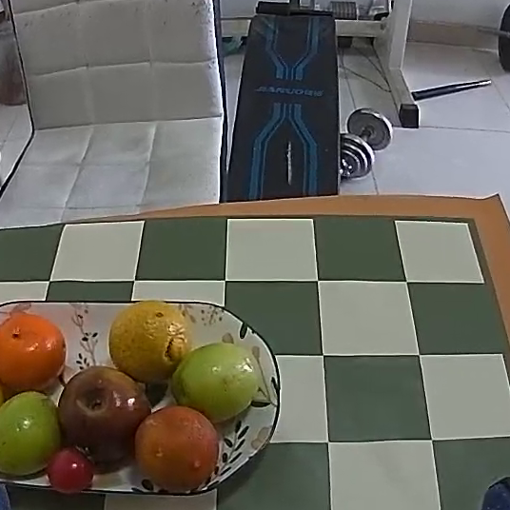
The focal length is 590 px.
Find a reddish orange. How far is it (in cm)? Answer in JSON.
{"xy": [179, 449], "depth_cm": 34.7}
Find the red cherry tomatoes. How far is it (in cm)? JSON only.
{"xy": [69, 470], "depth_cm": 35.6}
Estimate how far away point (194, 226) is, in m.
0.542
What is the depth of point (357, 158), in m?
1.541
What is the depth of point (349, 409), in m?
0.433
